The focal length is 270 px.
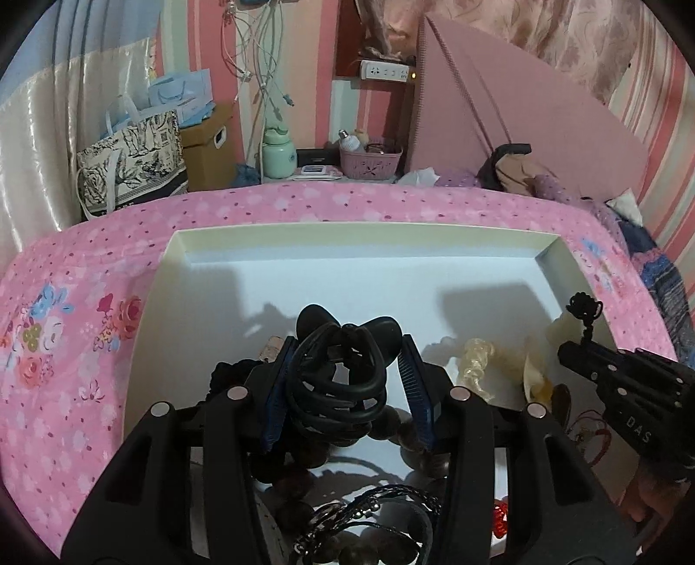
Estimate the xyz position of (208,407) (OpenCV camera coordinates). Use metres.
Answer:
(-0.041, 0.039, 0.065)

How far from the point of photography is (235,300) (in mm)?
165

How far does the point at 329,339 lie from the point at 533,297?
0.189m

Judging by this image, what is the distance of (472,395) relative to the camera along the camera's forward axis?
7.2 centimetres

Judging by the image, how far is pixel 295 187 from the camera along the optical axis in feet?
0.785

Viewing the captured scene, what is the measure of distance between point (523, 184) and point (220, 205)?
88.9 centimetres

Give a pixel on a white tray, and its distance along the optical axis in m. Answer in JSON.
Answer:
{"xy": [208, 260], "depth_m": 0.177}

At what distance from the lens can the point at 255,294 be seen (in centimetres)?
16.9

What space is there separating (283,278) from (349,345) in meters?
0.093

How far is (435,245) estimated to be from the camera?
0.196 metres

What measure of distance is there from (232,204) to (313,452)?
209 millimetres

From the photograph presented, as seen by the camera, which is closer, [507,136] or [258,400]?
[258,400]

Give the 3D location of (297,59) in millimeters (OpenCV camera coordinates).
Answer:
(-143, -630, 579)

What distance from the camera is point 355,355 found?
3.99 inches

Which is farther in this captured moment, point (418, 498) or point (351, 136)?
point (351, 136)

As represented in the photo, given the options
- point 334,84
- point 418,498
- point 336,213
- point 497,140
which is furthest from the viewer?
point 497,140

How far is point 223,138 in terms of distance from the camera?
2.056 feet

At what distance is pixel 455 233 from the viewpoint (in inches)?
7.47
